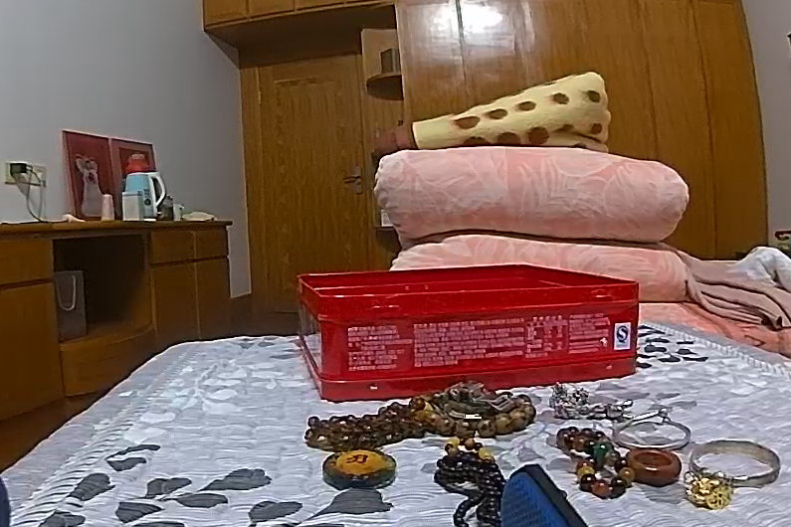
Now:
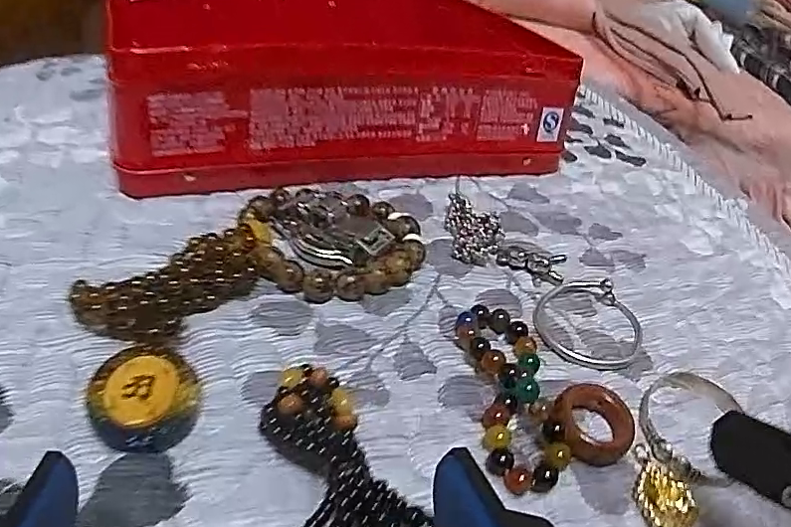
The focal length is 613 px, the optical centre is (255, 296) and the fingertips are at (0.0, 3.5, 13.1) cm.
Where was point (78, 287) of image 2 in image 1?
[311, 420]
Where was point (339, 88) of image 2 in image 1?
[472, 322]
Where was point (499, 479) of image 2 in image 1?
[585, 492]
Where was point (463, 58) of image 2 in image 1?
[551, 293]
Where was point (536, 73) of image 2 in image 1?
[605, 298]
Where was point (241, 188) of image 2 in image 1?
[407, 394]
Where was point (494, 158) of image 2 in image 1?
[584, 367]
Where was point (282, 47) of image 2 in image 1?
[431, 295]
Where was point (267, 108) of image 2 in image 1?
[425, 338]
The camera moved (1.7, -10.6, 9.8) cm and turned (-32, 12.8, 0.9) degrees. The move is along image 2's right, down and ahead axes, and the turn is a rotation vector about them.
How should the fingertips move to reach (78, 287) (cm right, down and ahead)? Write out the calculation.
In image 1: (311, 420)
Lens distortion: small
Corrected for the turn = (311, 420) rotated by (32, -12.8, -0.9) degrees = (168, 64)
Shift in y = 64 - 287 = -223 px
Pixels from centre = 64 - 296 = -232 px
Depth = (focal length * move down - pixels from centre * move ahead) / shift = (613 * (-10.6) - (-232) * 9.8) / (-223) = (-6497.8 - (-2273.6)) / (-223) = -4224.2 / (-223) = 18.9 cm
Right of the camera ≈ -5.7 cm
Down from the camera ≈ -0.3 cm
From the fingertips = (right, down, depth) - fingertips = (-5.7, -0.3, 18.9) - (0.0, 3.5, 13.1) = (-5.7, -3.8, 5.8) cm
Between the fingers? no
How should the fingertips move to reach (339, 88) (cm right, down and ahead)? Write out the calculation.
In image 1: (472, 322)
Lens distortion: too large to triangulate
Estimated depth ≈ 25.8 cm
Right of the camera ≈ 3.7 cm
Down from the camera ≈ -9.2 cm
From the fingertips = (right, down, depth) - fingertips = (3.7, -9.2, 25.8) - (0.0, 3.5, 13.1) = (3.7, -12.7, 12.7) cm
Between the fingers? no
